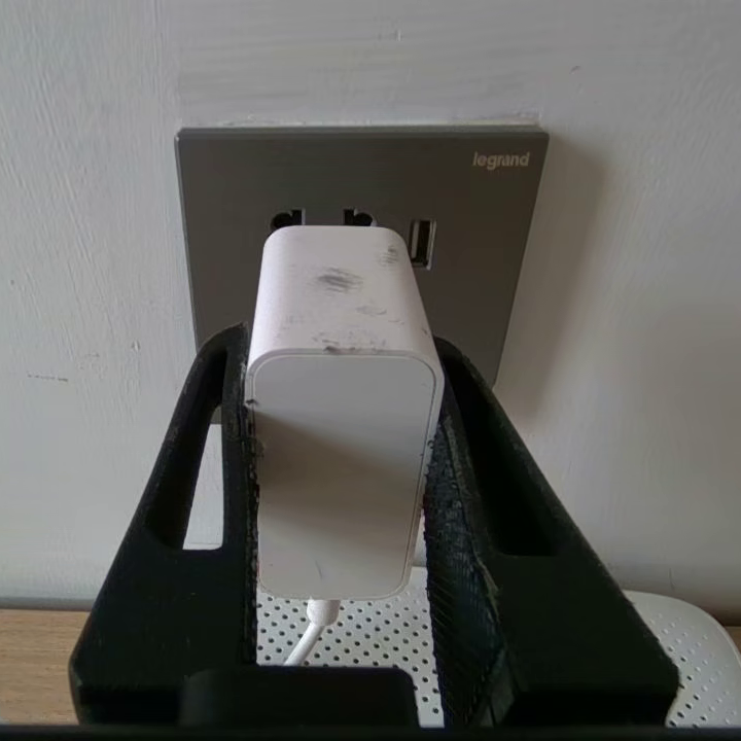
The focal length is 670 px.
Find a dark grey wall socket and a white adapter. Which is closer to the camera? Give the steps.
Dark grey wall socket: pixel (430, 181), depth ≈ 15.3 cm
White adapter: pixel (343, 372), depth ≈ 9.9 cm
Depths: 9.9 < 15.3
Closer to the camera: white adapter
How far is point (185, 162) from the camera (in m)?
0.15
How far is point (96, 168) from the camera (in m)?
0.16
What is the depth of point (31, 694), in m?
0.24
